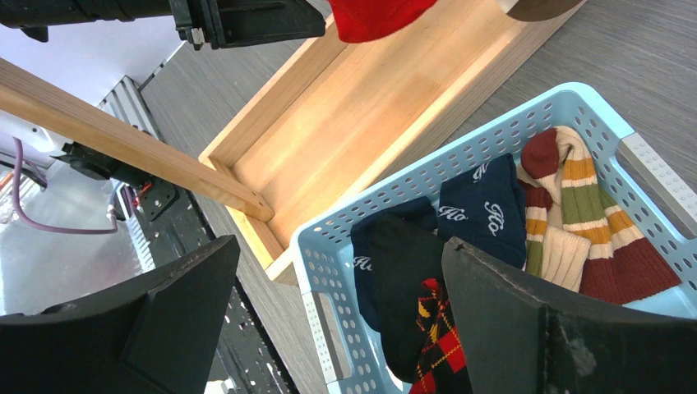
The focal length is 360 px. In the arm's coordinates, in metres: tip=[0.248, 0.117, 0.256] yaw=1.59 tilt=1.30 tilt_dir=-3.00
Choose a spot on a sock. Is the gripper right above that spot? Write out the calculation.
Sock: at (414, 211)
Where the gripper would land: (429, 300)
Offset right in the image: about -0.008 m
Offset up in the image: about 0.090 m
Image right, in the arm's axes = (cos(yaw), sin(yaw)) = (cos(1.59), sin(1.59)) = (-0.019, 1.000)
Image up, in the arm's axes = (-sin(yaw), cos(yaw)) = (-1.000, -0.019)
Move = offset right * image right + offset up * image up = -0.008 * (-0.019, 1.000) + 0.090 * (-1.000, -0.019) = (-0.090, -0.010) m
New position = tip + move = (0.248, 0.117) + (-0.090, -0.010) = (0.158, 0.107) m
Distance to move = sqrt((-0.090)^2 + (-0.010)^2) = 0.091 m
Lined up (within 0.02 m)? 0.091 >= 0.02, so no
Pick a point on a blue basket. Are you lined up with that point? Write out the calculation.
Blue basket: at (572, 106)
Where the gripper would land: (429, 300)
Offset right in the image: about 0.140 m
Offset up in the image: about 0.146 m
Image right, in the arm's axes = (cos(yaw), sin(yaw)) = (cos(1.59), sin(1.59)) = (-0.019, 1.000)
Image up, in the arm's axes = (-sin(yaw), cos(yaw)) = (-1.000, -0.019)
Move = offset right * image right + offset up * image up = 0.140 * (-0.019, 1.000) + 0.146 * (-1.000, -0.019) = (-0.149, 0.137) m
New position = tip + move = (0.248, 0.117) + (-0.149, 0.137) = (0.099, 0.254) m
Distance to move = sqrt((-0.149)^2 + 0.137^2) = 0.202 m
Lined up (within 0.02 m)? 0.202 >= 0.02, so no
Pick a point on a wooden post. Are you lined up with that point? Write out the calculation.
Wooden post: at (32, 98)
Where the gripper would land: (429, 300)
Offset right in the image: about -0.217 m
Offset up in the image: about 0.119 m
Image right, in the arm's axes = (cos(yaw), sin(yaw)) = (cos(1.59), sin(1.59)) = (-0.019, 1.000)
Image up, in the arm's axes = (-sin(yaw), cos(yaw)) = (-1.000, -0.019)
Move = offset right * image right + offset up * image up = -0.217 * (-0.019, 1.000) + 0.119 * (-1.000, -0.019) = (-0.115, -0.219) m
New position = tip + move = (0.248, 0.117) + (-0.115, -0.219) = (0.133, -0.102) m
Distance to move = sqrt((-0.115)^2 + (-0.219)^2) = 0.247 m
Lined up (within 0.02 m)? 0.247 >= 0.02, so no
